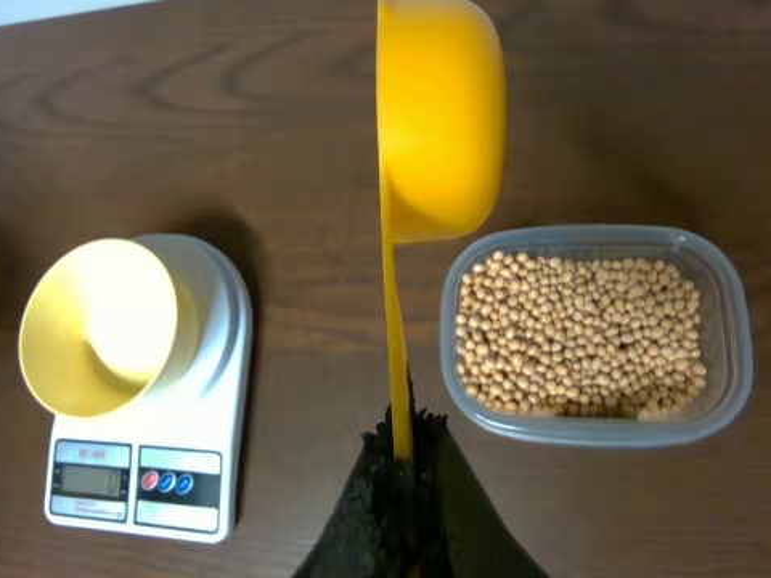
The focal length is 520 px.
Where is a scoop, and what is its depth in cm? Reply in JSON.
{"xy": [440, 97], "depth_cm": 11.2}
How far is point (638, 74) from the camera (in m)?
0.394
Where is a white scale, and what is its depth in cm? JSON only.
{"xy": [145, 459], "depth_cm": 37.6}
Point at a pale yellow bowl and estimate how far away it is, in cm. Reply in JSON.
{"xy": [108, 320], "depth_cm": 38.1}
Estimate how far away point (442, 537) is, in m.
0.063
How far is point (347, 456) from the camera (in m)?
0.367
